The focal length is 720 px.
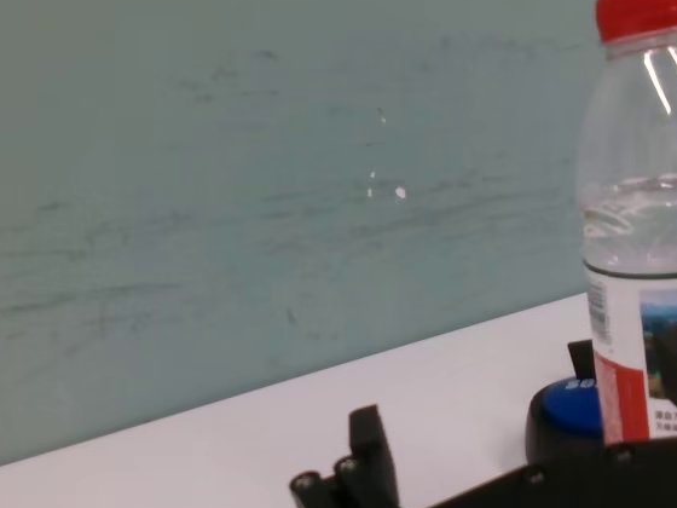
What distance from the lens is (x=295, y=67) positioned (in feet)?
1.73

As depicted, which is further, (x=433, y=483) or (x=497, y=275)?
(x=497, y=275)

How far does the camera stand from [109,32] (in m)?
0.48

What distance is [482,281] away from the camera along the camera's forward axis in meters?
0.61

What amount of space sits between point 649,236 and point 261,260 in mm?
331

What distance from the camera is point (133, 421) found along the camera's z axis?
1.717 ft

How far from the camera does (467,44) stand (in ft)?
1.88

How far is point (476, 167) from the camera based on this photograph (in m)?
0.59

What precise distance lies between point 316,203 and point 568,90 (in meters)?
0.24

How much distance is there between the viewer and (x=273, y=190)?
0.54 metres

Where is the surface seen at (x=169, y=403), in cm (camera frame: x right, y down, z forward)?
(-12.2, 10.8, 53.1)

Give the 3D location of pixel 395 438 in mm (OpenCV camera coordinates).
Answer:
(35, 111, 438)

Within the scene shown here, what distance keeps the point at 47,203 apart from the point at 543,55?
40.0 cm

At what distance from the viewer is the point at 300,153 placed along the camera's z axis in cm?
53.8

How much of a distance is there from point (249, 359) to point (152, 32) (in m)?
0.24

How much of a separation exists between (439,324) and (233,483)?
246mm

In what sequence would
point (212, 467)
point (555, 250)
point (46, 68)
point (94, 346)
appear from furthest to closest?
point (555, 250) > point (94, 346) > point (46, 68) > point (212, 467)

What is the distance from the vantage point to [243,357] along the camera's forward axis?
0.55m

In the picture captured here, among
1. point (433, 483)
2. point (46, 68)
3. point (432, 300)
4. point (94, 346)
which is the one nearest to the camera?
point (433, 483)

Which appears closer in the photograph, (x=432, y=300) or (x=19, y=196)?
(x=19, y=196)

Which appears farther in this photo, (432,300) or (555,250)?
(555,250)

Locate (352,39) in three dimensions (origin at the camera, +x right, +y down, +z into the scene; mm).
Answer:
(10, -158, 538)

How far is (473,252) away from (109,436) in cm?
31.4
